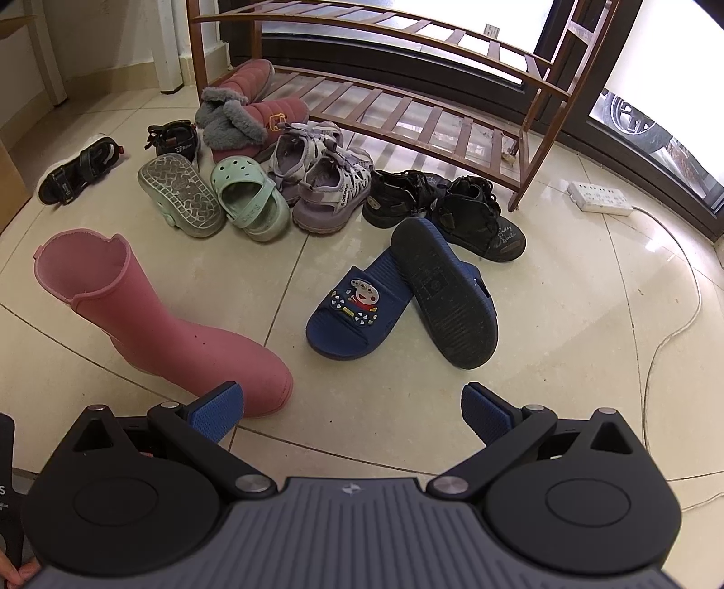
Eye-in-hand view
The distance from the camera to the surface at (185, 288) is 40.6cm.
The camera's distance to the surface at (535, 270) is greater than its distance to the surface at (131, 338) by 26.0cm.
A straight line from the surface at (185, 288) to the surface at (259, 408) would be 19.9cm long.
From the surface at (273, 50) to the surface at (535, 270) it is 85.1cm.
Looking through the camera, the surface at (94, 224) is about 44.2cm away.
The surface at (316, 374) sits 37.4cm from the camera.
